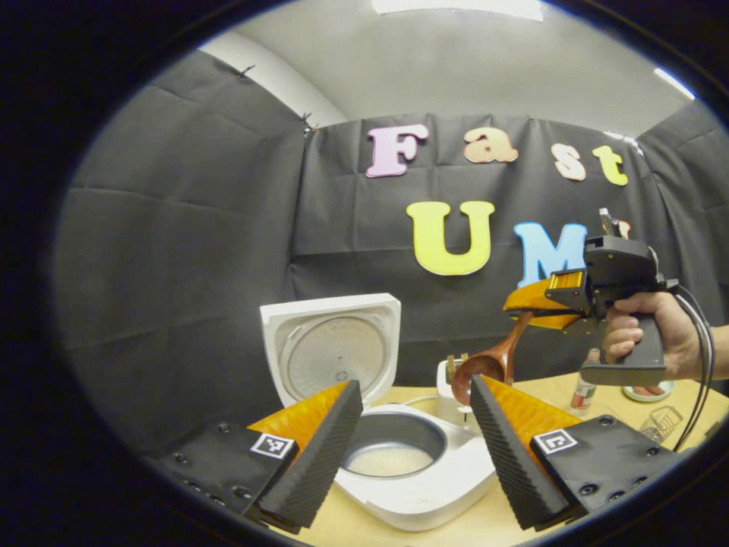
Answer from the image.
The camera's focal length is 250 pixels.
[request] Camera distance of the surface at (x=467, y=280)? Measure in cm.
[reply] 86.5 cm
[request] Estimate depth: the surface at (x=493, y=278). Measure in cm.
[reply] 83.8 cm
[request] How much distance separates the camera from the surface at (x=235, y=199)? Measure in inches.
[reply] 30.2 in
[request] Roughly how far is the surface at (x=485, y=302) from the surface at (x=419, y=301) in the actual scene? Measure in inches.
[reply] 10.2 in
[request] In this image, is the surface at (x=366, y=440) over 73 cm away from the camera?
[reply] No
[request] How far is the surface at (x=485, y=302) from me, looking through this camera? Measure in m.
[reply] 0.838 m
